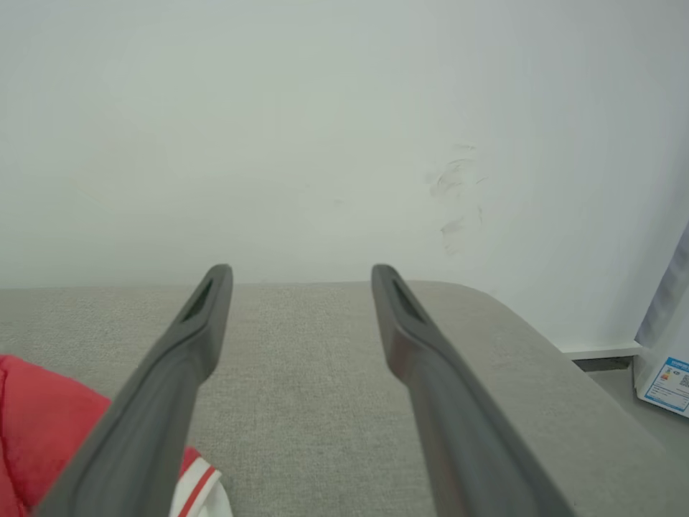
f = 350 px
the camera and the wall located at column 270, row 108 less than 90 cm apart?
yes
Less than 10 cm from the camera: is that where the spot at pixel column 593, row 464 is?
no
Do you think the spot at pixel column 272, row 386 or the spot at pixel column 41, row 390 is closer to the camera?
Pretty sure it's the spot at pixel column 41, row 390.
